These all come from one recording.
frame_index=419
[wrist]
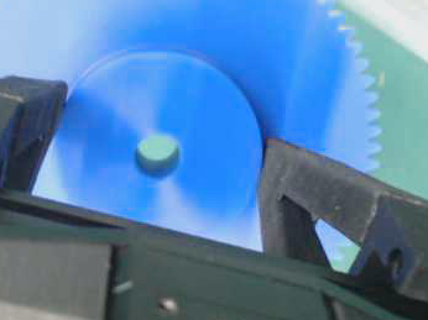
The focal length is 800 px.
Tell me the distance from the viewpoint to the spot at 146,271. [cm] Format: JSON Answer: {"value_cm": 9.5}
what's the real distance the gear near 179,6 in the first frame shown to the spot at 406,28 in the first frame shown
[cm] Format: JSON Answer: {"value_cm": 13.2}
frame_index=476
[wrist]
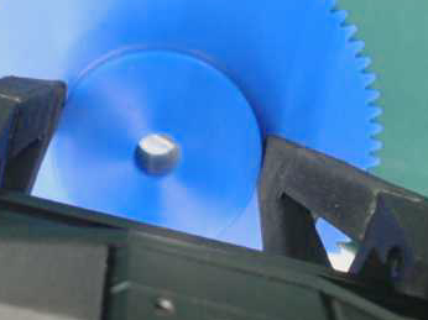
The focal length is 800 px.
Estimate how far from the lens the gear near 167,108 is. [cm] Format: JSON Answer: {"value_cm": 17.6}
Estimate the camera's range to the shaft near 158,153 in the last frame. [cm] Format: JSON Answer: {"value_cm": 17.8}
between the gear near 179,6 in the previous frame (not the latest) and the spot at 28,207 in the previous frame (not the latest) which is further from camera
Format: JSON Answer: {"value": "gear near 179,6 in the previous frame (not the latest)"}
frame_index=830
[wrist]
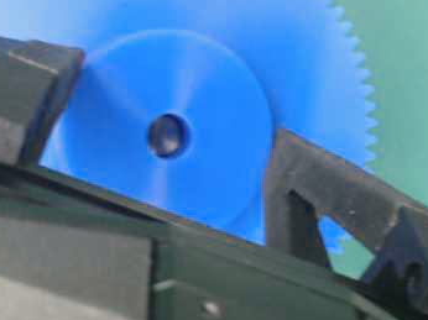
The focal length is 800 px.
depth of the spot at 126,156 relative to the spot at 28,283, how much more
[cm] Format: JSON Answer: {"value_cm": 8.7}
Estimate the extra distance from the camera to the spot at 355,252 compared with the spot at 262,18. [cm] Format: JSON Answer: {"value_cm": 10.5}
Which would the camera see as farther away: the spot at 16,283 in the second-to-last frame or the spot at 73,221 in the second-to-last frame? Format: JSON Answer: {"value": "spot at 73,221 in the second-to-last frame"}
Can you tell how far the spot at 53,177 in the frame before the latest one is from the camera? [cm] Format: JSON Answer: {"value_cm": 17.7}
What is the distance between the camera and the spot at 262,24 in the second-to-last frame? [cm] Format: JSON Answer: {"value_cm": 17.9}
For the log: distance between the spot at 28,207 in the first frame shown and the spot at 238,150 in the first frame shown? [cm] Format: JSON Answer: {"value_cm": 6.7}
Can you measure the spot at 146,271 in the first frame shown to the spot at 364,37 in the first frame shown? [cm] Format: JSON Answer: {"value_cm": 21.1}
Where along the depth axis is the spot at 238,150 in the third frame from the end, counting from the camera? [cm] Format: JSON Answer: {"value_cm": 17.9}
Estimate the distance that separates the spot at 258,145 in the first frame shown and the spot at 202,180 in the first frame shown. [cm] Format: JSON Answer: {"value_cm": 1.5}
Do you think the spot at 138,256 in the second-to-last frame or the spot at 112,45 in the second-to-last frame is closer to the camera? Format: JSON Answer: {"value": "spot at 138,256 in the second-to-last frame"}
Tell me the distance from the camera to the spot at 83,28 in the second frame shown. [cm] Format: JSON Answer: {"value_cm": 17.5}
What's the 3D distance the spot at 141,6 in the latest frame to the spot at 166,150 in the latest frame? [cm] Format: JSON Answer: {"value_cm": 3.2}
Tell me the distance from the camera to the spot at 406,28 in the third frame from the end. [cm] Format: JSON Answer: {"value_cm": 28.5}
